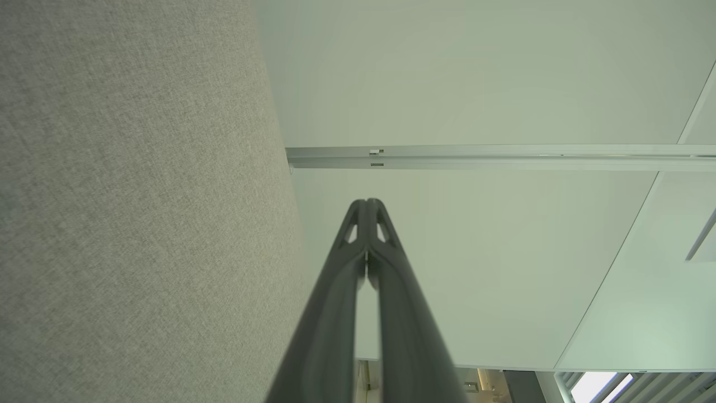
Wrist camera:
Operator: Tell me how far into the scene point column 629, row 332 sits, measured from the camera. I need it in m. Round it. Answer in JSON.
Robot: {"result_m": 0.94}
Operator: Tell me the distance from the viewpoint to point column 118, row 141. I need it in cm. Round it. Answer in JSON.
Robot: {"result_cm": 14}
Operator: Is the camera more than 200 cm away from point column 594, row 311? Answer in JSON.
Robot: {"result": false}
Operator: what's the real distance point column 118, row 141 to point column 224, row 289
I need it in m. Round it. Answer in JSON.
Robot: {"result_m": 0.15}
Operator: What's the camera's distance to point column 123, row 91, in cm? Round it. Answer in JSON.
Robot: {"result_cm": 14}
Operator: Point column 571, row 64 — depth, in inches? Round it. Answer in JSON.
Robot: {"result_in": 22}
